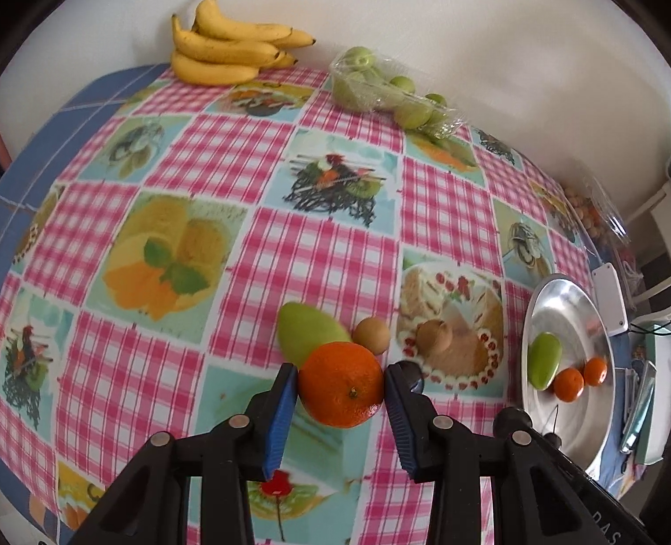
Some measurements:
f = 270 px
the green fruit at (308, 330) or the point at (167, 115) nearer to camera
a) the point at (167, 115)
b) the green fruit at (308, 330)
b)
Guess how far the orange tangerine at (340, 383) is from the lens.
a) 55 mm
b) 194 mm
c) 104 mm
c)
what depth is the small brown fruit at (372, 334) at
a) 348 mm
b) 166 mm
b)
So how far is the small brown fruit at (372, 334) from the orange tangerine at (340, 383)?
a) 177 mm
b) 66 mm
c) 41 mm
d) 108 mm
b)
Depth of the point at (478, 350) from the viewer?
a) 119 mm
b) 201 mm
b)
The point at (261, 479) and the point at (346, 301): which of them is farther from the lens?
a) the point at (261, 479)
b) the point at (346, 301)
b)
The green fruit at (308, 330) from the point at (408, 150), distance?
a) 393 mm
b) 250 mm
b)
